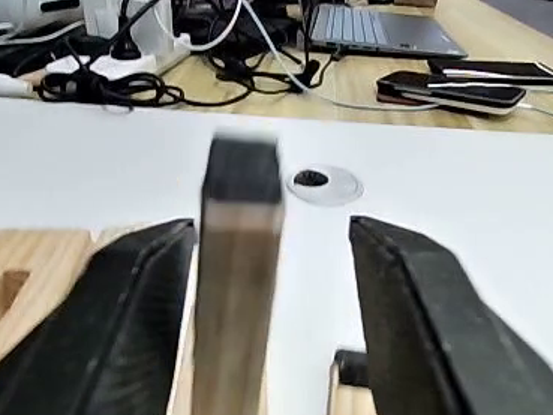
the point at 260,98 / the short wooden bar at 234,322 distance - 0.474 m
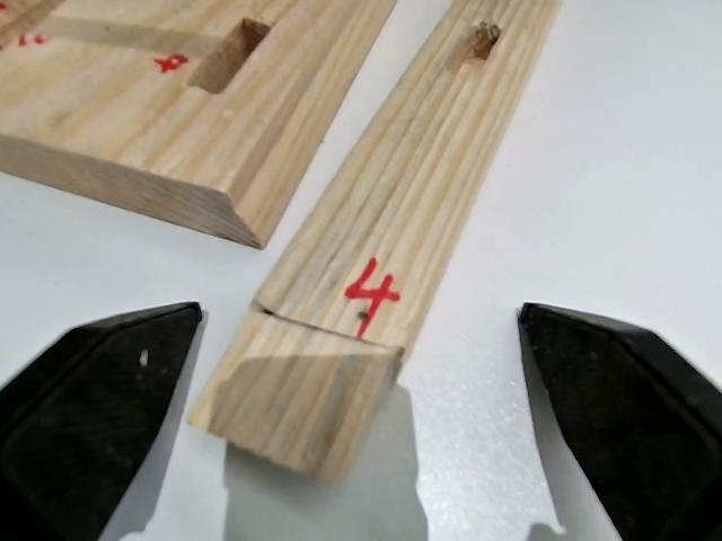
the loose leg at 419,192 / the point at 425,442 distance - 0.070 m
